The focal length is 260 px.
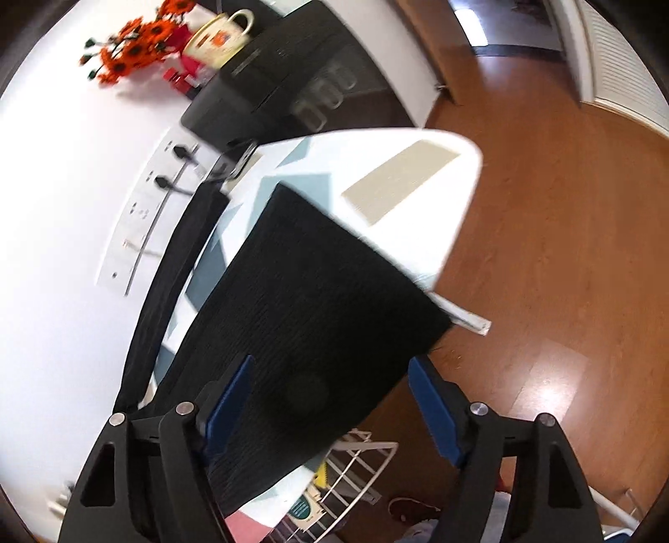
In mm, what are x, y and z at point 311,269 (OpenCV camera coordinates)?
(-14, -9, 170)

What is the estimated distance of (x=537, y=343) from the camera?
523 mm

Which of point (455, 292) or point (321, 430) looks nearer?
point (321, 430)

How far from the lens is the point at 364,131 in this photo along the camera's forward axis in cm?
19.5

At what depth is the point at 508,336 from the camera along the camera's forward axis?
58.6 centimetres

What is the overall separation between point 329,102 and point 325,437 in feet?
1.470

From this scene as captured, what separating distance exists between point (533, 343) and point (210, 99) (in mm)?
881

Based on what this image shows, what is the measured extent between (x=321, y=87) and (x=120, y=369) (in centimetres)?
81.7

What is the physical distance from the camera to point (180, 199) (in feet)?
1.584

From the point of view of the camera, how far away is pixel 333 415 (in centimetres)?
12.5

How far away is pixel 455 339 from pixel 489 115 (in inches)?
38.19

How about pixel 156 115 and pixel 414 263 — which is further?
pixel 156 115

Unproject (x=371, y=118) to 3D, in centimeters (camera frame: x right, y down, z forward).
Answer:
(7.4, -31.6, 42.2)

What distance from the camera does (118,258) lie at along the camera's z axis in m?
0.431

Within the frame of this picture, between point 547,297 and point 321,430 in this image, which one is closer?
point 321,430

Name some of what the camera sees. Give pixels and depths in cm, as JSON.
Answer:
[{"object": "dark strip", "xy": [175, 284], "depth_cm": 32.9}]

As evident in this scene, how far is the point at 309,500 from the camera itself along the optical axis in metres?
0.211

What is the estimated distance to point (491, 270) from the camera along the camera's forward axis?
2.228 ft
